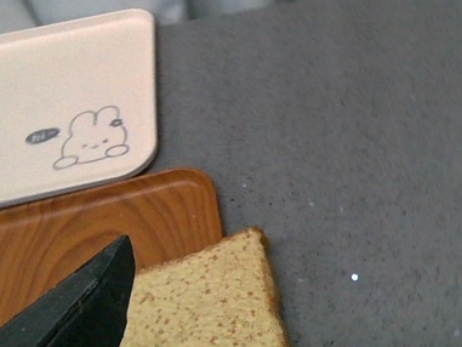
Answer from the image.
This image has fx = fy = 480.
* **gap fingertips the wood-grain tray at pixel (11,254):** 36 cm
